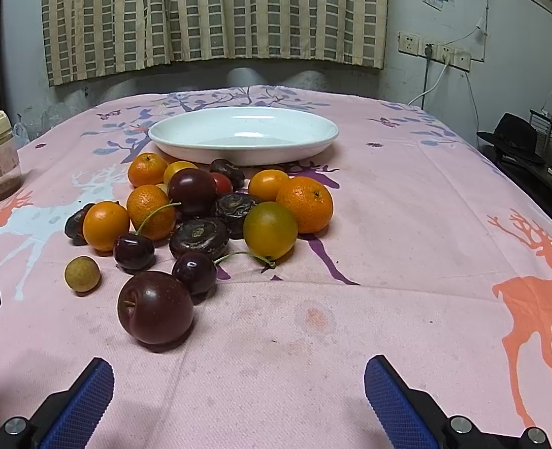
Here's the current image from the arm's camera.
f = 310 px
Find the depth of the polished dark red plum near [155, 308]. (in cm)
approximately 13.4cm
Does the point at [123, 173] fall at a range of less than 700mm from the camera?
yes
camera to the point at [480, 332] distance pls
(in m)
approximately 0.159m
